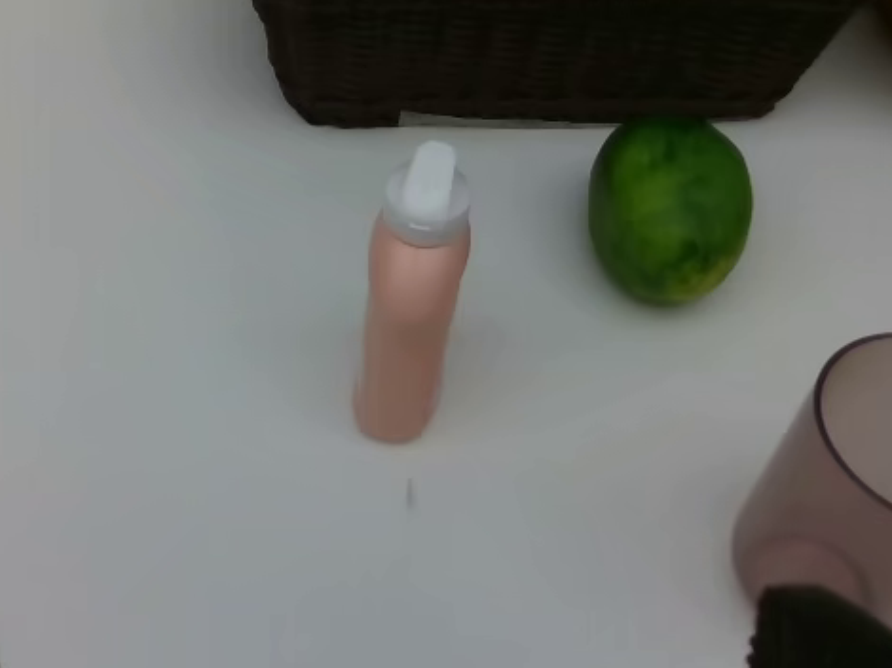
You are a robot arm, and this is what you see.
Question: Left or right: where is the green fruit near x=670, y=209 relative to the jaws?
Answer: Right

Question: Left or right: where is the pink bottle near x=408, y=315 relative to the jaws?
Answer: Right

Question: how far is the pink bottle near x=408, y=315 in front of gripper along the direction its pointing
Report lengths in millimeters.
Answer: 243 millimeters

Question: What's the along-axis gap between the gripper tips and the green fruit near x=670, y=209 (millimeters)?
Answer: 325 millimeters

